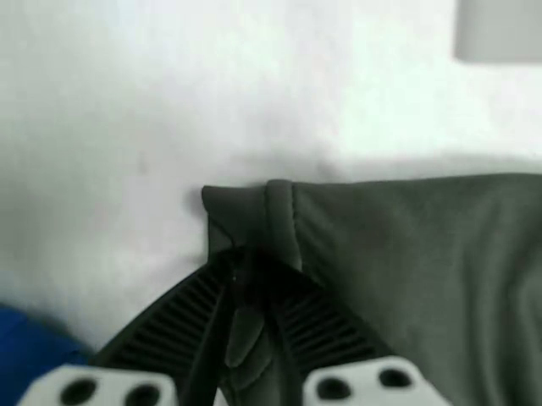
Prompt: Estimate the camera's range to point (x=244, y=150).
Response: 13.2 cm.

Prompt: Estimate the camera's range to point (x=149, y=381).
Response: 7.3 cm.

Prompt: Estimate the camera's range to point (x=535, y=85).
Response: 12.6 cm.

Prompt: Estimate the camera's range to point (x=75, y=274).
Response: 14.6 cm.

Prompt: Estimate the camera's range to point (x=345, y=336).
Response: 9.1 cm.

Prompt: Estimate the camera's range to point (x=98, y=326).
Response: 15.5 cm.

Prompt: Tell me how far it is between point (x=535, y=85) and point (x=244, y=150).
Response: 9.9 cm.

